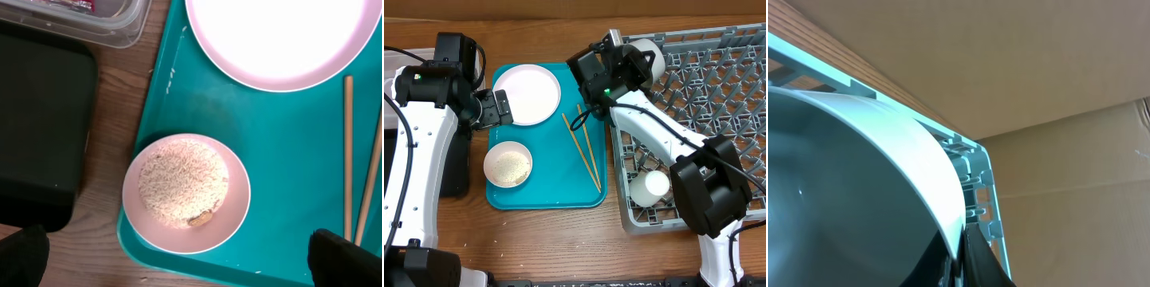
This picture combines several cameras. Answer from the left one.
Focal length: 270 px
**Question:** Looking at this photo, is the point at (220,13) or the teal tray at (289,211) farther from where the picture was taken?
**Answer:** the teal tray at (289,211)

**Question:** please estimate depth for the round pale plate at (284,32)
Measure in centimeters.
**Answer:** 27.5 cm

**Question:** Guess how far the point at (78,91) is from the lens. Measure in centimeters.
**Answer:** 27.4 cm

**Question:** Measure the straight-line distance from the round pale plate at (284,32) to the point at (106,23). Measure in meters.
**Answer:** 0.177 m

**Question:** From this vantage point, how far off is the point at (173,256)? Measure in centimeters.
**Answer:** 32.0 cm

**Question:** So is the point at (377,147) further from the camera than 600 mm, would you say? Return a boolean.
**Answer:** false

